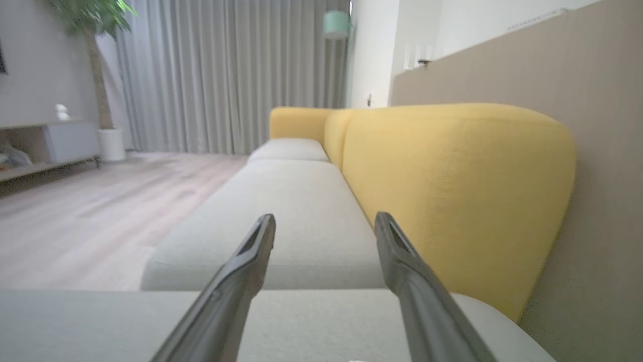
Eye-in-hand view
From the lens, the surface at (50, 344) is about 10.6 inches away.
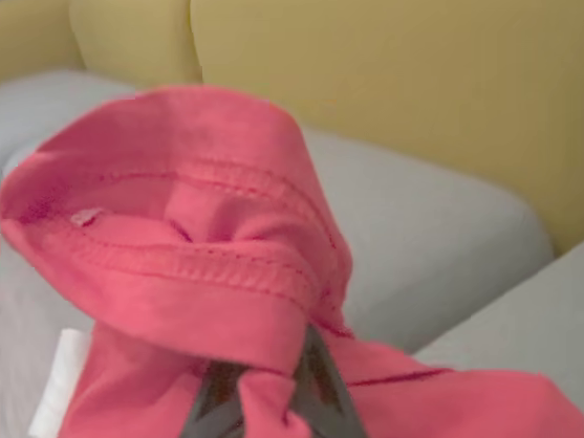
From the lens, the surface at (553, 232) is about 28.0 inches away.
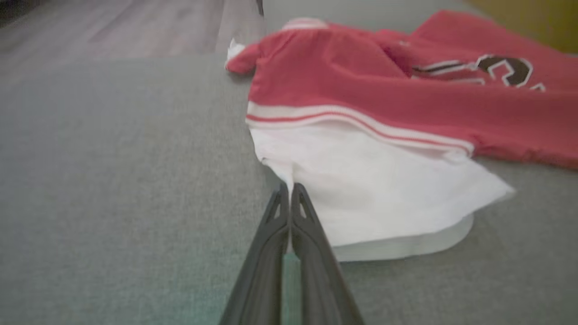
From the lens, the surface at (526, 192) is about 5.2 inches away.
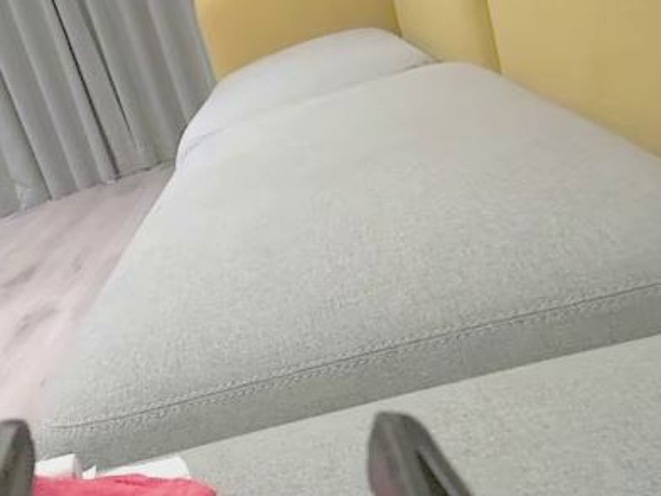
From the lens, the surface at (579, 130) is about 34.6 inches away.
